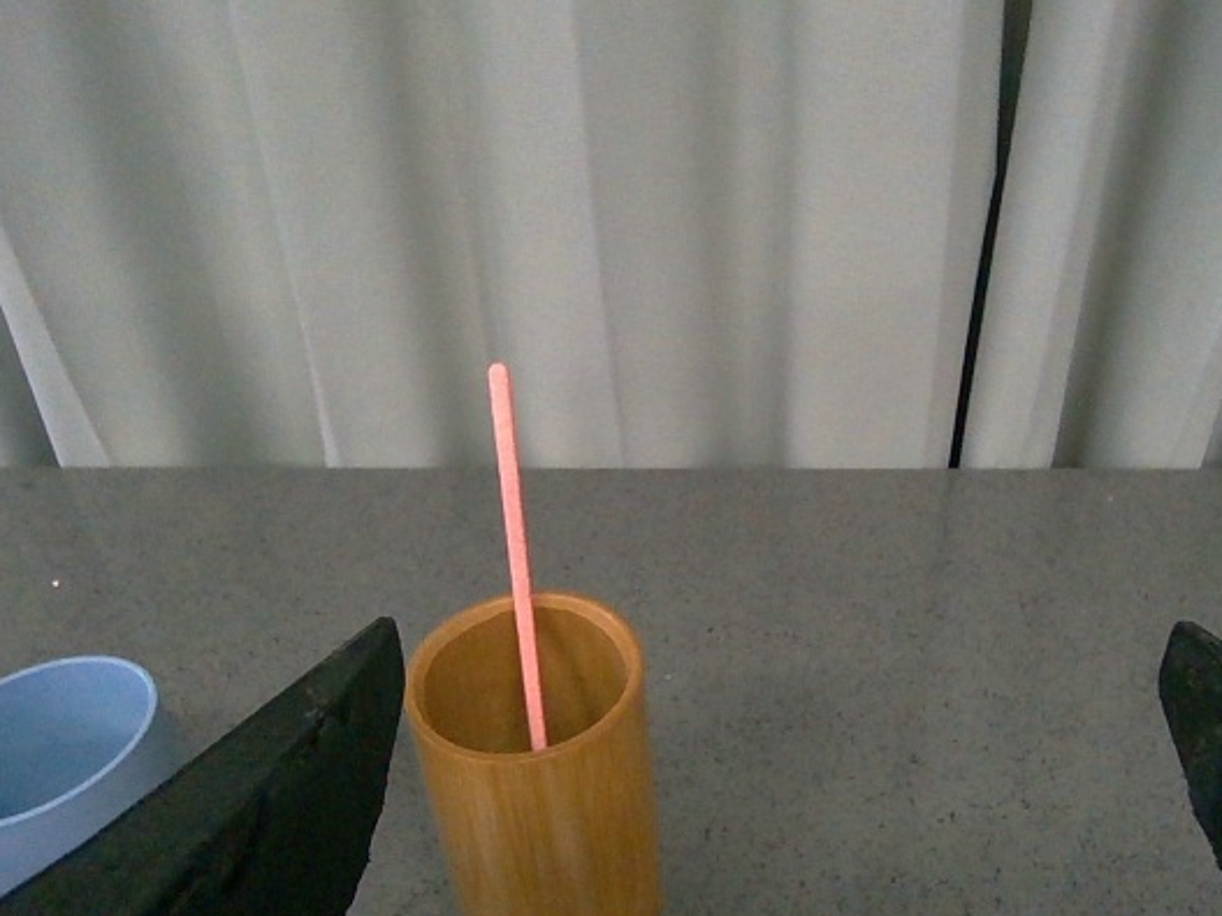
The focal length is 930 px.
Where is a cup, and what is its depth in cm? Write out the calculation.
Location: (543, 831)
Edges: (429, 798), (649, 781)
Apparent span = sqrt((649 - 429)**2 + (798 - 781)**2) = 221 px
True span ~ 7.1 cm
Depth = focal length * true span / apparent span = 930 * 7.1 / 221 = 29.9 cm
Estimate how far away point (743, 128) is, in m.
0.563
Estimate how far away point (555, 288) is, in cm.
59.8
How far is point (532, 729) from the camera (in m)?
0.337
